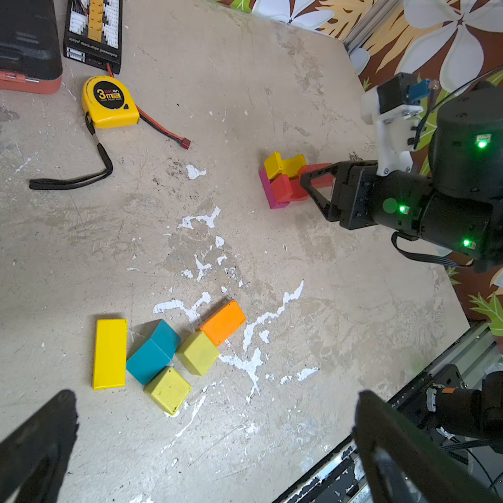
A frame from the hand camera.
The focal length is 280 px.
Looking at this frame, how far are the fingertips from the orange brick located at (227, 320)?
23.6 cm
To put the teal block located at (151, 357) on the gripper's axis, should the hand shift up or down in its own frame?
down
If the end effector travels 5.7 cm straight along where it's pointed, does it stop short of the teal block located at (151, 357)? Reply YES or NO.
YES
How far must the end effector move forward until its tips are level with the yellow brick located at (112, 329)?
15.0 cm
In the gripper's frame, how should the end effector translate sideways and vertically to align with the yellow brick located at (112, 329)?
9.7 cm left, then 9.9 cm down
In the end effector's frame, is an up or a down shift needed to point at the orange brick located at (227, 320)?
down
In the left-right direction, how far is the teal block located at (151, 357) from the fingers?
6.0 cm left
